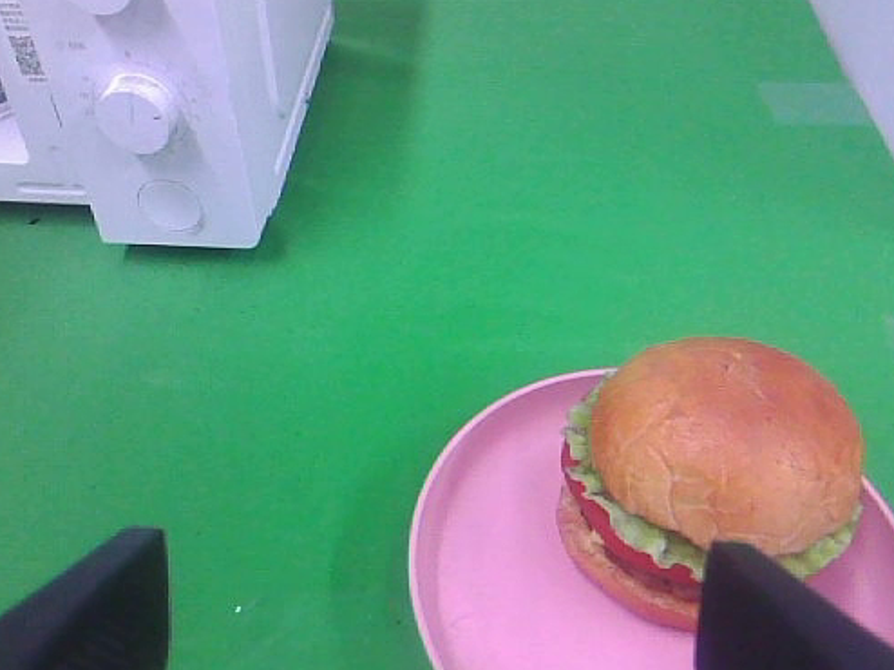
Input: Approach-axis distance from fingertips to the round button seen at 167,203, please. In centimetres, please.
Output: Around 39.8 cm.
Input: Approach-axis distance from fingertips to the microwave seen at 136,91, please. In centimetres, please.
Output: Around 35.7 cm.
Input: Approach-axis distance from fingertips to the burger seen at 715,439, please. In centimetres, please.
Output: Around 21.4 cm.
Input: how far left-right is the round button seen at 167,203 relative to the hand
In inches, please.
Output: Left 5.6 in.
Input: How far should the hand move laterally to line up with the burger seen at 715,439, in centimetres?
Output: Right 10.9 cm.
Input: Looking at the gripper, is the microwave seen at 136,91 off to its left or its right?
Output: Left.
